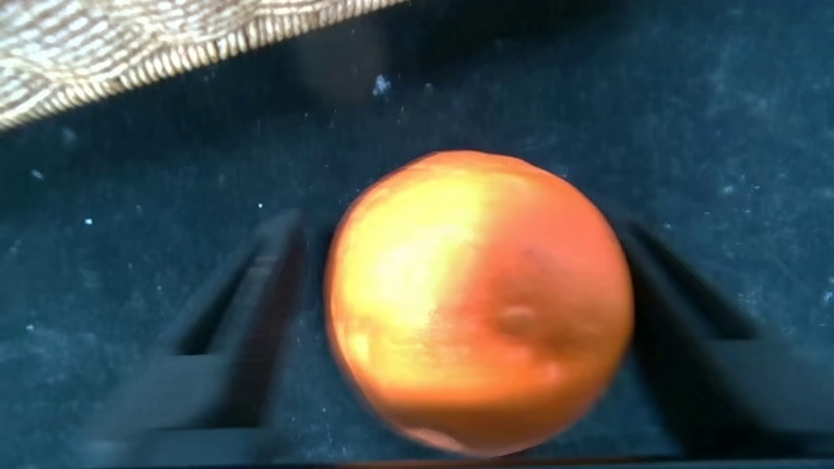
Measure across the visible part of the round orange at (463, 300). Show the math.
Actual size ≈ 6.4 cm
Endpoints: (327, 273), (630, 334)
Size in the image = sqrt((630 - 327)^2 + (334 - 273)^2) = 309 px
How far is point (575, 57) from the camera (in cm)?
13.7
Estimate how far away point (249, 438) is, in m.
0.066
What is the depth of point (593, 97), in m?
0.139
